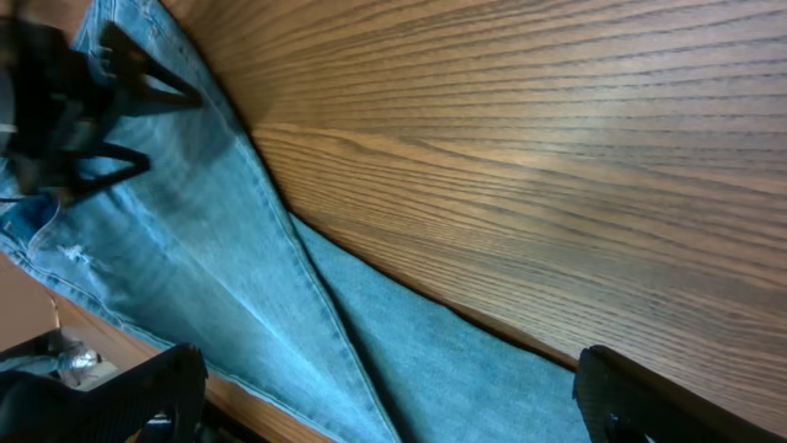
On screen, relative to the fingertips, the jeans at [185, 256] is higher.
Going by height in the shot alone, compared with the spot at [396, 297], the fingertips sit lower.
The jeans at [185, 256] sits 17.5 inches from the gripper's fingertips.
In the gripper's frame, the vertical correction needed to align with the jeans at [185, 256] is 6.4 inches down.
